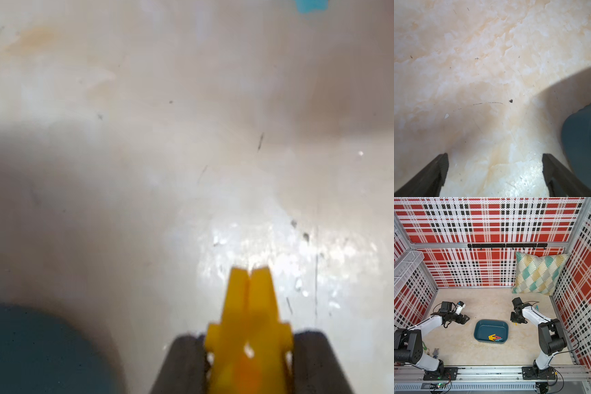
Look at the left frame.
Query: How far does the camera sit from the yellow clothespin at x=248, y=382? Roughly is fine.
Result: 9 cm
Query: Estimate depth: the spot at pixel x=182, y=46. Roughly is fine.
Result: 13 cm
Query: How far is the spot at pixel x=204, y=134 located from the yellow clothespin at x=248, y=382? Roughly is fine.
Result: 7 cm
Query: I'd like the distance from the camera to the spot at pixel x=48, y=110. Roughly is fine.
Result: 15 cm
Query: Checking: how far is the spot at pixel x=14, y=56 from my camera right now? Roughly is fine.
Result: 15 cm
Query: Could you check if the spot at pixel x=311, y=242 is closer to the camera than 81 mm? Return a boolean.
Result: false
